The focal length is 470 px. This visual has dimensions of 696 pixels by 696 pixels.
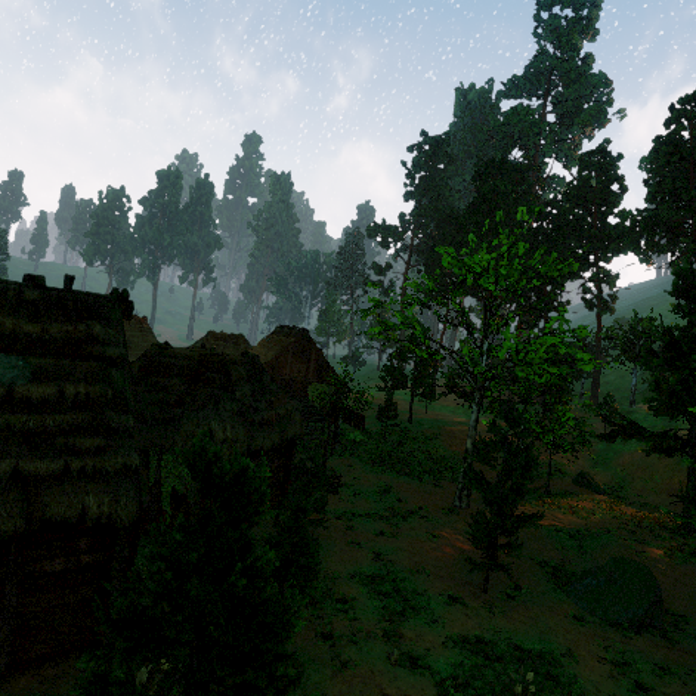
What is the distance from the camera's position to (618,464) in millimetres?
33569

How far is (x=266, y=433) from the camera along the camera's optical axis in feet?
59.3

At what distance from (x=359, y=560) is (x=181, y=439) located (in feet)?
25.4

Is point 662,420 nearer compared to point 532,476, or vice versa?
point 532,476

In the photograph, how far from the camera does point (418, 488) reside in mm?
25703

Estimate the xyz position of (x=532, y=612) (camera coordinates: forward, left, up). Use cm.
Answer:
(1508, -589, -844)

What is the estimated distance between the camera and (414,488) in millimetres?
25628

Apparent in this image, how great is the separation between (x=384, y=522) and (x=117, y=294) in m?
14.7

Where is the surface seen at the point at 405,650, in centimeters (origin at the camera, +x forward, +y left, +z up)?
(1243, -151, -794)

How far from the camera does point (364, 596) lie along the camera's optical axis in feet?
48.7

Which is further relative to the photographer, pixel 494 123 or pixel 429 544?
pixel 494 123

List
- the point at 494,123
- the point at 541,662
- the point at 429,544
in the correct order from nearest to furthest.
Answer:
1. the point at 541,662
2. the point at 429,544
3. the point at 494,123

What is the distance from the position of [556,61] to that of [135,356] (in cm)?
7078

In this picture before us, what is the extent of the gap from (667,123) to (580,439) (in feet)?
132

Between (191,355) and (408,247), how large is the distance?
56.1 metres

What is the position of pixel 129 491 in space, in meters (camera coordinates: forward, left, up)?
(10.56, 4.85, -3.18)

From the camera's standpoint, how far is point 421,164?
222 feet

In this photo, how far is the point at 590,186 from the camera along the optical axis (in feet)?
182

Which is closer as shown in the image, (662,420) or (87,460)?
(87,460)

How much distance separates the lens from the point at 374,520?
21.5 metres

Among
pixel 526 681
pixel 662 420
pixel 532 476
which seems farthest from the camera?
pixel 662 420

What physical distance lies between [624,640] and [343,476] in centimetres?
1512

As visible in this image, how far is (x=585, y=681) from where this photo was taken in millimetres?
12012
